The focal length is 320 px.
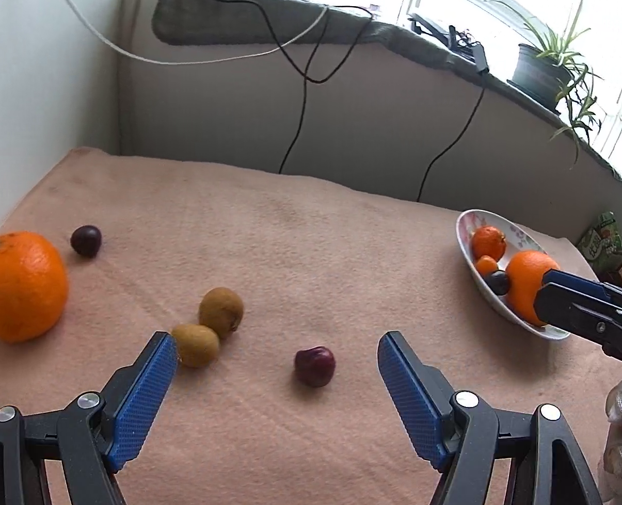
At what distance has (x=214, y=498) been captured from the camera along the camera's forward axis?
0.112m

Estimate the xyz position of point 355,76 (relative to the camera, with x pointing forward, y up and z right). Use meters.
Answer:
(0.391, 0.243, 0.067)

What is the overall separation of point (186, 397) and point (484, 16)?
1.545 metres

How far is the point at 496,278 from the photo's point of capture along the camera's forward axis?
25.9cm

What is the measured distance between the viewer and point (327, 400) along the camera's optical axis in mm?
172

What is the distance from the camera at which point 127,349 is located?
15.6 cm

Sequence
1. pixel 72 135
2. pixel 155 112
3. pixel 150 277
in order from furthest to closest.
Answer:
1. pixel 155 112
2. pixel 72 135
3. pixel 150 277

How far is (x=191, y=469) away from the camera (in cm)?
12.0

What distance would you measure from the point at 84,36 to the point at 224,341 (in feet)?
1.165

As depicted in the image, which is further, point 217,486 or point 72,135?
point 72,135

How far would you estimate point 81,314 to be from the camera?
0.160 meters

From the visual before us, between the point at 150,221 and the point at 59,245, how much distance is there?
80 millimetres

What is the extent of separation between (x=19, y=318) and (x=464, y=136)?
0.598 meters

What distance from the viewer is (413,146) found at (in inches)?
18.61

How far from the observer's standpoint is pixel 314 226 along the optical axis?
0.280 m

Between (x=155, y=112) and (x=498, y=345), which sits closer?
(x=498, y=345)

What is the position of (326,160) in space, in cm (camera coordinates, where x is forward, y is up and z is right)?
(47.2, 14.1, 2.5)

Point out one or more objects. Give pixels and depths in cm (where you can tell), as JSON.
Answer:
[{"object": "red plum", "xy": [314, 365], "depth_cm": 17.0}, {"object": "dark plum", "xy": [86, 240], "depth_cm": 18.7}, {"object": "potted plant", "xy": [542, 68]}]
